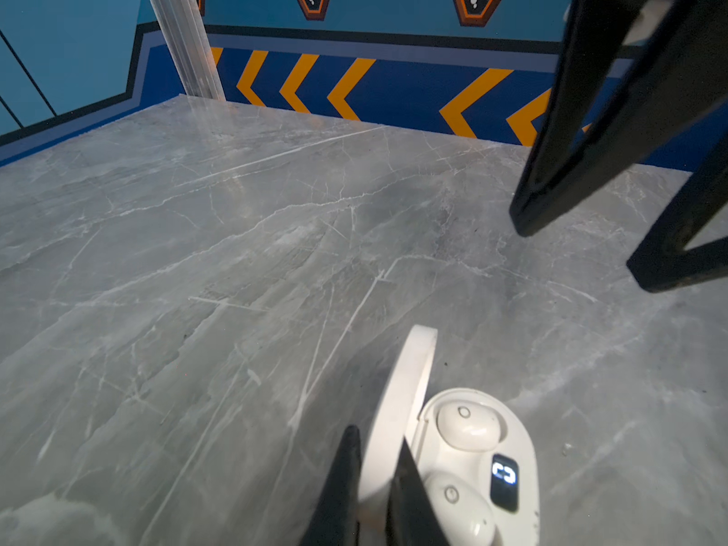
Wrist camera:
1. Where in the image do you see the case, and how far from the camera (in meters)?
(x=523, y=437), 0.11 m
2. What's the range from the camera to point (x=108, y=390) (meters)? Roughly is fine. Reply in plain English.
Relative to the camera, point (x=108, y=390) sits at a depth of 0.15 m.
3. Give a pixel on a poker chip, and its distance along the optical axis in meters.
I'd need a view that shows the poker chip, and this one doesn't.
4. What is the true 3D distance from point (x=547, y=514) to point (x=399, y=40) (meters)? Roughly is fine. Reply in plain English.
Point (x=399, y=40) lies at a distance from point (x=547, y=514) of about 0.42 m.
